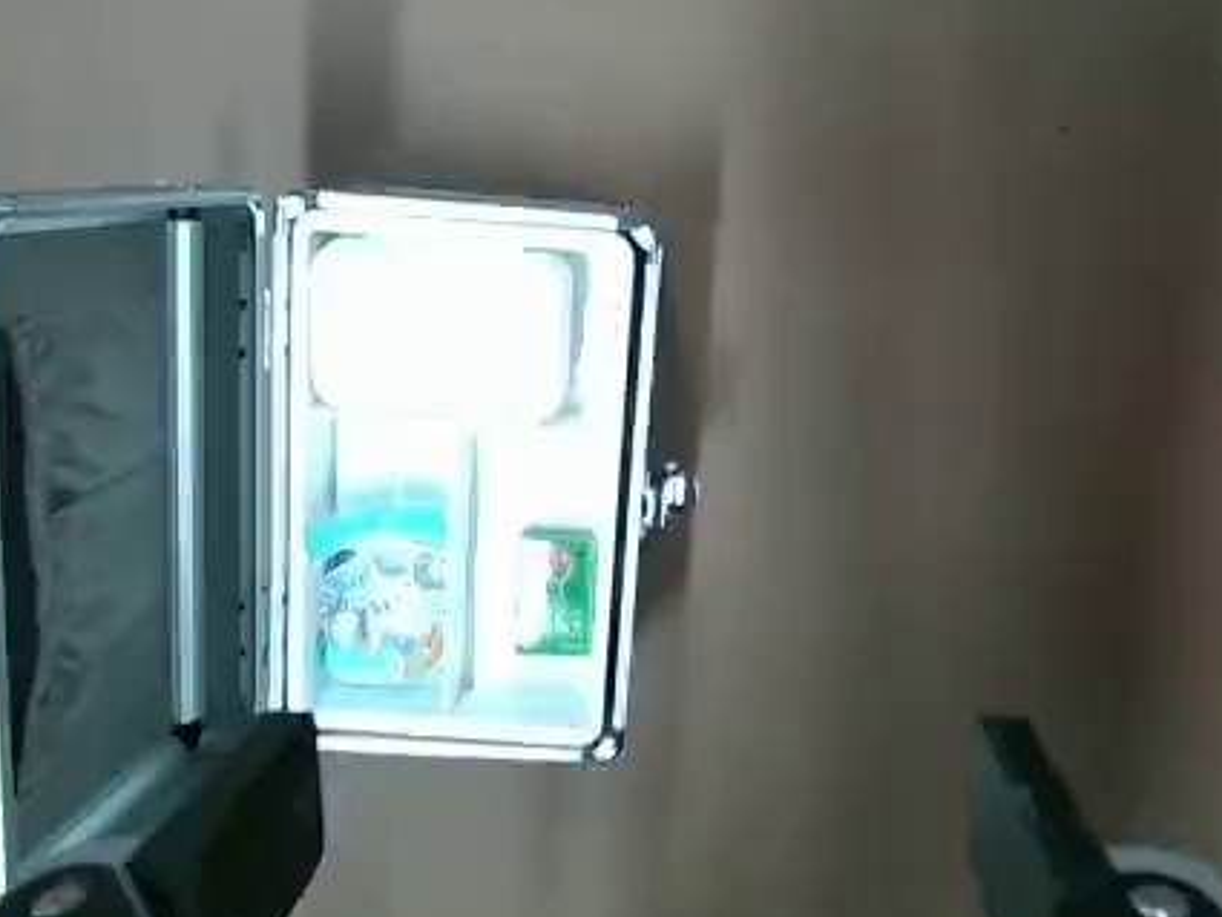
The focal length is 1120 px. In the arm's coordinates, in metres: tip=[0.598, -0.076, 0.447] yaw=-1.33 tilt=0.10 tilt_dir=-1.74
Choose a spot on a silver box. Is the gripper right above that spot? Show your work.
Silver box: at (153, 398)
Spot straight below the gripper: (636, 364)
Gap right in the picture ≈ -0.192 m
Gap up in the picture ≈ -0.005 m
Picture right, in the arm's axes = (cos(yaw), sin(yaw)) = (cos(-1.33), sin(-1.33)) = (0.238, -0.971)
Picture up, in the arm's axes = (-sin(yaw), cos(yaw)) = (0.971, 0.238)
Move = gap right · picture right + gap up · picture up = -0.192 · (0.238, -0.971) + (-0.005) · (0.971, 0.238) = (-0.051, 0.185) m
Target = tip + move = (0.598, -0.076) + (-0.051, 0.185) = (0.547, 0.109) m
Length of the move = √((-0.051)² + 0.185²) = 0.192 m
Lined up (within 0.02 m)? 0.192 ≥ 0.02, so no
